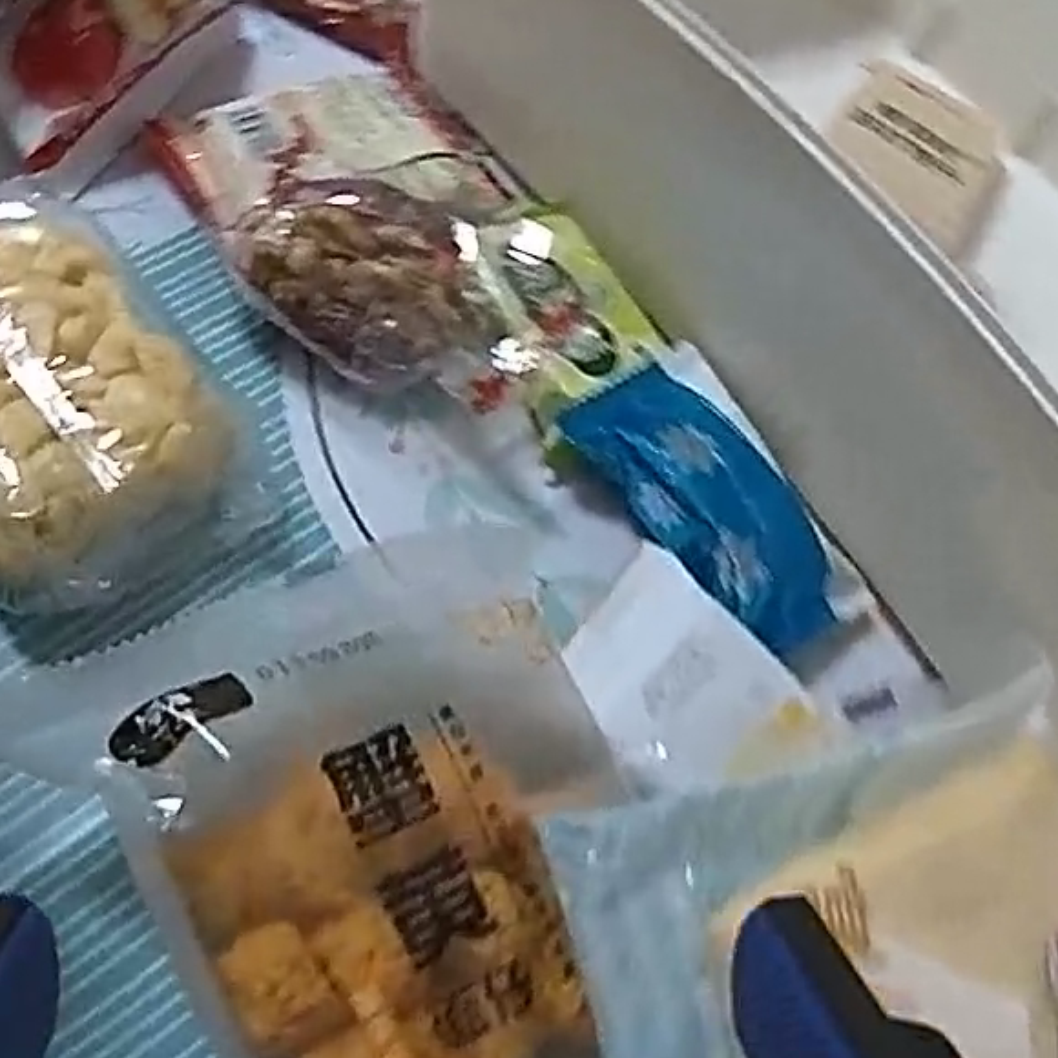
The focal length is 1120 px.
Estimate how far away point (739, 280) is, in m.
0.25
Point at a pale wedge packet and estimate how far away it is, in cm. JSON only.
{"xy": [922, 965], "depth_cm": 17.3}
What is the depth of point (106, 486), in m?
0.21
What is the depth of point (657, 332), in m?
0.29
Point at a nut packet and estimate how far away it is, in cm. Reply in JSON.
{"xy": [374, 254], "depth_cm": 25.2}
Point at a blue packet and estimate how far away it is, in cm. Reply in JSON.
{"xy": [684, 473], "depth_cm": 24.8}
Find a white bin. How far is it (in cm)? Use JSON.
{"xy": [976, 217], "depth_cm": 34.6}
